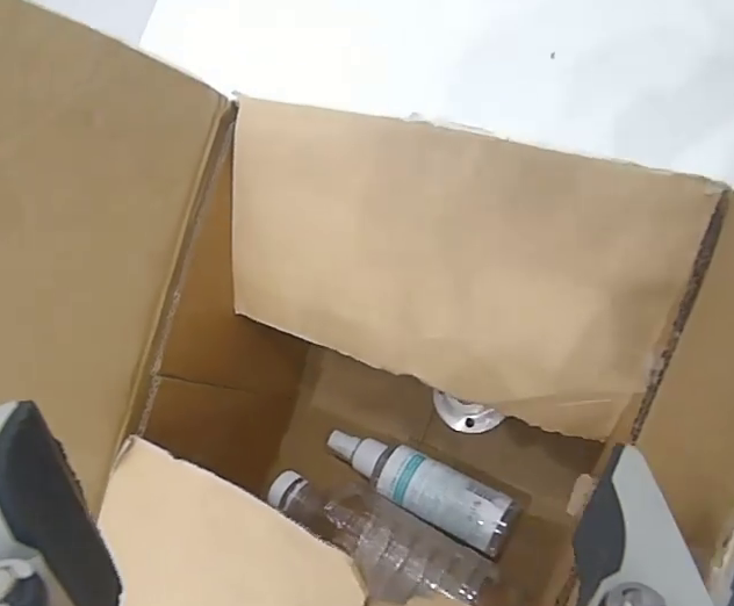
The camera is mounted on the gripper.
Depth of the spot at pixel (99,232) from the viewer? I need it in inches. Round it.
It's roughly 11 inches from the lens.
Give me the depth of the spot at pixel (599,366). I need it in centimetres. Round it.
The spot at pixel (599,366) sits about 22 centimetres away.
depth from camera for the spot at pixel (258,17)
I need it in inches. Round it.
The depth is 21 inches.
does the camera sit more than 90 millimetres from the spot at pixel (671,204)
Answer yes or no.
yes
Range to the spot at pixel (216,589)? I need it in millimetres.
252 millimetres from the camera.
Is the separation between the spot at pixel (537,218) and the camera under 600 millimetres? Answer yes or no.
yes
